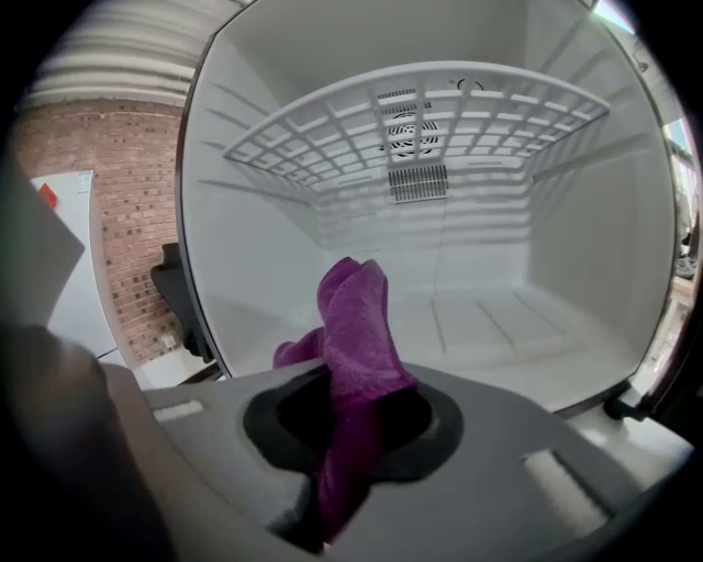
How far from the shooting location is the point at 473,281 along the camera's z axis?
0.224 meters

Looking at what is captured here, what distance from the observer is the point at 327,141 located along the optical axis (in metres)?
0.132

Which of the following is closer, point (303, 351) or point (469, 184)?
point (303, 351)

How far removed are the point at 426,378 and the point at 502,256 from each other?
0.784 ft

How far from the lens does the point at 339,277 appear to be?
110 millimetres

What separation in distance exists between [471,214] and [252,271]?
0.291 m

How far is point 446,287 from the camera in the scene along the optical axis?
238 millimetres

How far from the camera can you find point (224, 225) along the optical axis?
0.122 metres

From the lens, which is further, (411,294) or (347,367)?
(411,294)

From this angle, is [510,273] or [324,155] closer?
[324,155]

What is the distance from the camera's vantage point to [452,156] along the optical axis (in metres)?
0.175

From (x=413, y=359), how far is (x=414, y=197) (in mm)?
215

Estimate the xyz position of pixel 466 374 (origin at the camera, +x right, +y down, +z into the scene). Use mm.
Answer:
(81, 72, 101)

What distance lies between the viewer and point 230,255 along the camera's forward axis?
0.129 metres

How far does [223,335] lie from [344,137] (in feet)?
0.691

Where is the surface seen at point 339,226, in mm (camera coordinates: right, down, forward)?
(-27, -84, 265)

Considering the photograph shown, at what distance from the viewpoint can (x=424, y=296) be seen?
240 mm

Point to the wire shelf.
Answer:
(330, 132)
